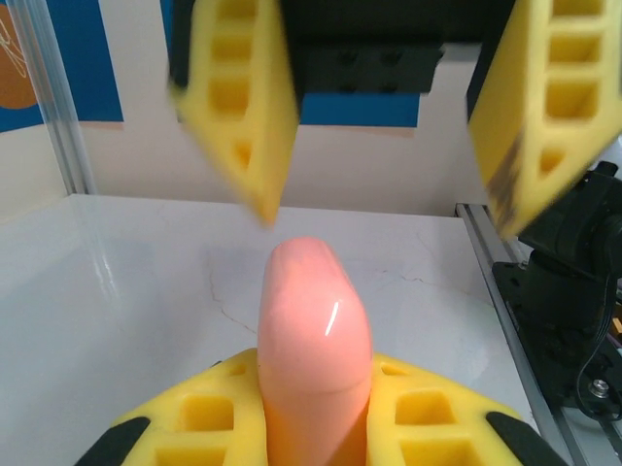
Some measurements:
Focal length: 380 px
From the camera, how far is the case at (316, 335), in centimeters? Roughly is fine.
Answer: The camera is 6 cm from the case at (316, 335).
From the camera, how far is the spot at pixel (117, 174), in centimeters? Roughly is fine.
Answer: Looks like 75 cm.
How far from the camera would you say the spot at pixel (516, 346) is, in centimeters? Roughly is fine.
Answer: The camera is 33 cm from the spot at pixel (516, 346).
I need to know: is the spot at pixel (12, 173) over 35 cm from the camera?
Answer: Yes
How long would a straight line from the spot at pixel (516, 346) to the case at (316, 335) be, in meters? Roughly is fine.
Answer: ~0.34 m
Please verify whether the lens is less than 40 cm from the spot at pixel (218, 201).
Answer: No
